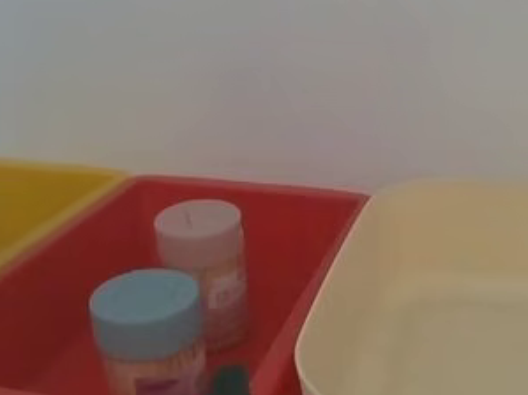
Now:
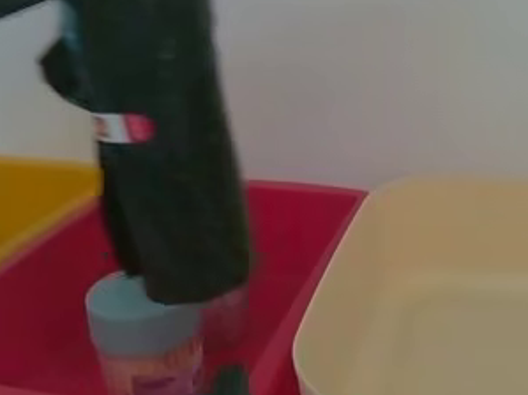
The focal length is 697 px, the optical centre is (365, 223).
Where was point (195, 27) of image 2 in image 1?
moved
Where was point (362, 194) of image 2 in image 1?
[364, 198]
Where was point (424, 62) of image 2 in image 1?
[425, 66]
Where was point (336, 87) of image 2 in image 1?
[337, 91]
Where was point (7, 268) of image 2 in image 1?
[11, 272]
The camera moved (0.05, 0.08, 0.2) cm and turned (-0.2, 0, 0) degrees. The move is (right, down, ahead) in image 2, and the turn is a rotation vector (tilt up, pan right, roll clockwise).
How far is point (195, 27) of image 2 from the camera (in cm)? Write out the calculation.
Same point in image 1: it moved, so can't triangulate
Estimated depth ~ 25.8 cm
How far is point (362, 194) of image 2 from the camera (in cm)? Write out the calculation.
Same point in image 1: (364, 198)
Lens distortion: small
Without the rotation = (364, 198) rotated by (0.2, 0, 0) degrees = (364, 196)
Shift in x = 364 - 362 = 2 px, too small to triangulate
Estimated depth ~ 46.0 cm
